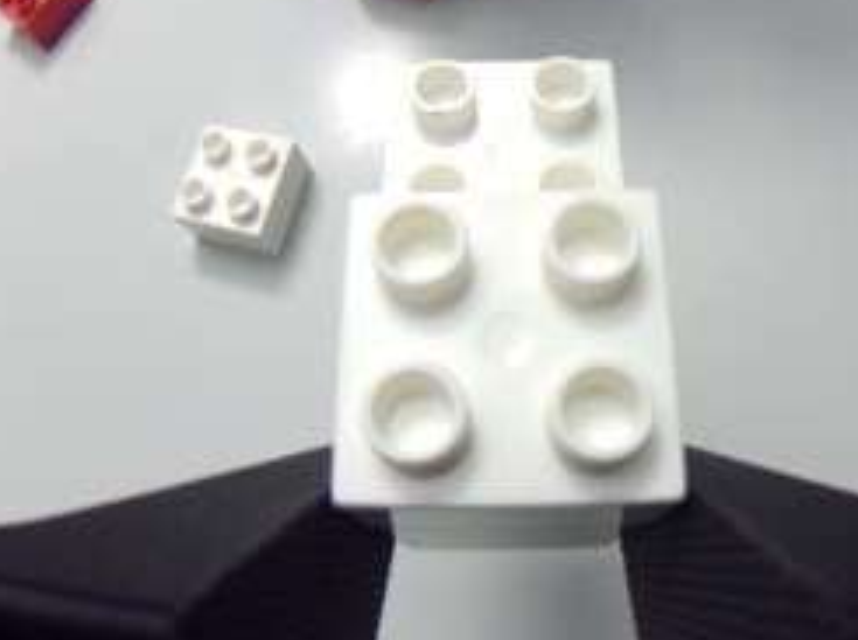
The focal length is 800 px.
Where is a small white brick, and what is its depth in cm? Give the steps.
Location: (239, 194)
Edge pixels: (229, 242), (254, 133)
Apparent size = sqrt((254 - 229)^2 + (242 - 133)^2) = 112 px
Real size: about 3.3 cm
Depth = focal length * real size / apparent size = 800 * 3.3 / 112 = 23.6 cm
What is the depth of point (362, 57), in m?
0.259
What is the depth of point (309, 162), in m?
0.241
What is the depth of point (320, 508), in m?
0.069
